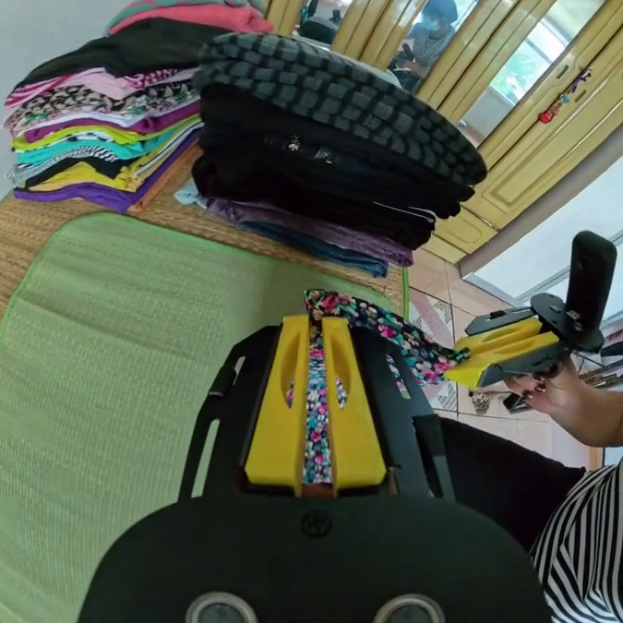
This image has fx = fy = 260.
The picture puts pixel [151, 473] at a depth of 9.9 inches.
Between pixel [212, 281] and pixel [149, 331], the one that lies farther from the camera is pixel [212, 281].
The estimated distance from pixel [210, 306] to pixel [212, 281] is 1.7 inches.
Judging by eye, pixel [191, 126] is 17.7 inches from the camera.
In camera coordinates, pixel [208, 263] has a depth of 15.8 inches.
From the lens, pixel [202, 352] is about 13.4 inches away.
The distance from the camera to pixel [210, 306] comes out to 14.6 inches.
